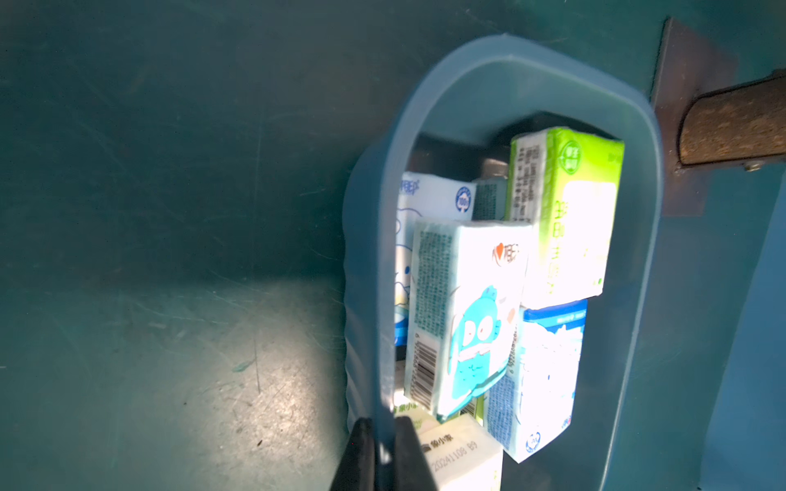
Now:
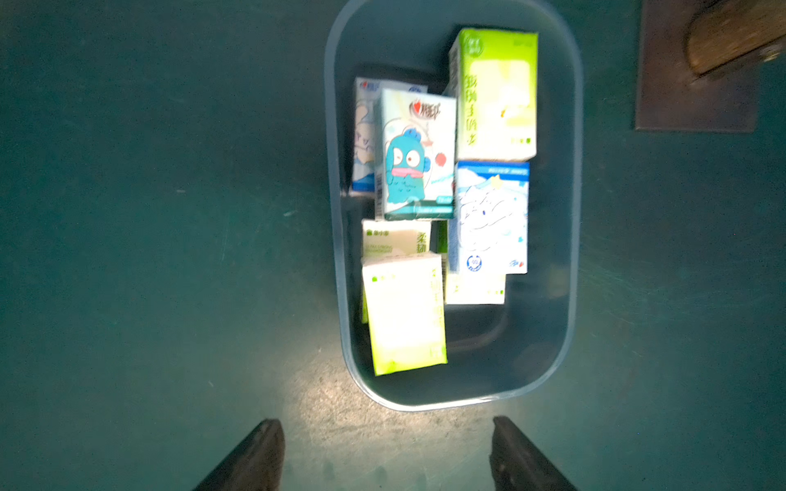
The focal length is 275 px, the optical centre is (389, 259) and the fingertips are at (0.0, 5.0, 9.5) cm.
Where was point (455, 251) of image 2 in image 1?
[508, 423]
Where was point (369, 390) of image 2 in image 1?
out of view
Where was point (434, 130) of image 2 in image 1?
[509, 277]
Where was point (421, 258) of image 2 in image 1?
[482, 460]
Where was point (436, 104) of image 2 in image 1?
[517, 241]
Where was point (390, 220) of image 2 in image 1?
[444, 421]
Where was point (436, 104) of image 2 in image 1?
[517, 242]
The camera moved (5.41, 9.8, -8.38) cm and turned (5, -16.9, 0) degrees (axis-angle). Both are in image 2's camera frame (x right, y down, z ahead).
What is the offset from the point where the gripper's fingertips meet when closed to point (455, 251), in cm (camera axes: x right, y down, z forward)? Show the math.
Same point in image 1: (508, 423)
Lens distortion: small
With the camera's turn undone = (508, 423) rotated by (-5, 16.9, 0) degrees = (636, 498)
Disparity in y = 498 - 251 = 247 px
Pixels from centre = 498 - 259 = 239 px
Depth = (focal length × move down - pixels from centre × move ahead) / disparity = (275 × 9.8 - 239 × (-8.38)) / 247 = (2695 - (-2002.82)) / 247 = 4697.82 / 247 = 19.0 cm
Right of the camera = (x - centre x) × depth / focal length = (455 - 389) × 19.0 / 275 = 4.6 cm
Down from the camera = (y - centre y) × depth / focal length = (251 - 259) × 19.0 / 275 = -0.6 cm
Offset = (right, down, depth) - fingertips = (4.6, -0.6, 19.0) - (0.0, 5.0, 9.5) = (4.6, -5.6, 9.5) cm
Between the fingers? no
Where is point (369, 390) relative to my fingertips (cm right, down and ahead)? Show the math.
Same point in image 1: out of view, so can't triangulate
Depth by eye ≈ 17.7 cm
Right of the camera ≈ -1.3 cm
Down from the camera ≈ 7.9 cm
Offset = (right, down, depth) - fingertips = (-1.3, 7.9, 17.7) - (0.0, 5.0, 9.5) = (-1.3, 2.9, 8.2) cm
Between the fingers? no
